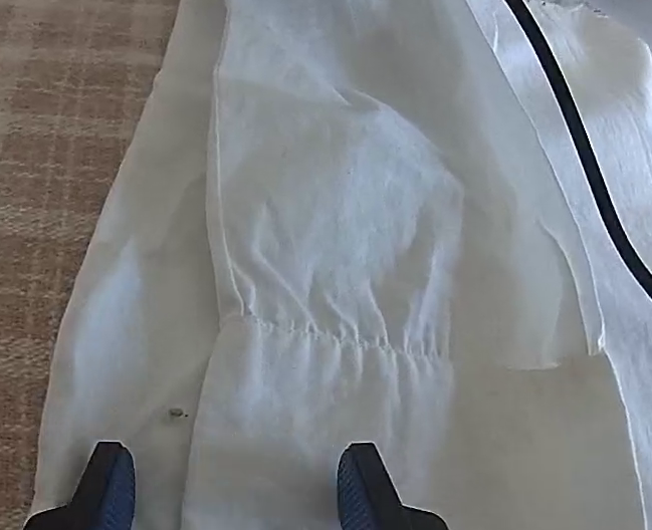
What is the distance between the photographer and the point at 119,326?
0.13 meters

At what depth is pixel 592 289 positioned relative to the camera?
18.5 centimetres

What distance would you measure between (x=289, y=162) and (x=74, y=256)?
0.07 meters

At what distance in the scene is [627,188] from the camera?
0.25 metres

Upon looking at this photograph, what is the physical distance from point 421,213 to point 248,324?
6.6cm

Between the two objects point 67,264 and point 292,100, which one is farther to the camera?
point 292,100

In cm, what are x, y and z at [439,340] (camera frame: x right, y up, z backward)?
(2.9, -1.9, -15.6)

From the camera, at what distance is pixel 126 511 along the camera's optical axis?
10.2 centimetres

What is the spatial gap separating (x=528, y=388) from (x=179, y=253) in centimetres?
9.8

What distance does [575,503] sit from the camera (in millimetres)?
139

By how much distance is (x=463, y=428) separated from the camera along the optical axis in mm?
144

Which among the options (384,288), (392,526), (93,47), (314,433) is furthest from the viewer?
(93,47)

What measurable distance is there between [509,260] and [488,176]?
3.4 centimetres

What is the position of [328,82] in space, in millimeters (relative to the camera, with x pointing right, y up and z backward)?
(2, 61, -202)

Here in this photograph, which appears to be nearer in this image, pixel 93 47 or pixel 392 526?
pixel 392 526

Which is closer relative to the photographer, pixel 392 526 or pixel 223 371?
pixel 392 526

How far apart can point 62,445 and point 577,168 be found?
21.4 cm

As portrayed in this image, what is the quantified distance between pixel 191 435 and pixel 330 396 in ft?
0.11

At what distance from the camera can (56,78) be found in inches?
7.37

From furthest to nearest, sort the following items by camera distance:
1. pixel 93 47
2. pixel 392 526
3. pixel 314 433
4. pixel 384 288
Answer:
pixel 93 47, pixel 384 288, pixel 314 433, pixel 392 526

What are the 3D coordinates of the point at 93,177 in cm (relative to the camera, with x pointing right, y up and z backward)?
(-6.5, 2.6, -16.5)

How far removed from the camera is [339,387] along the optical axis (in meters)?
0.14

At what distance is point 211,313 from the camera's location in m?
0.14
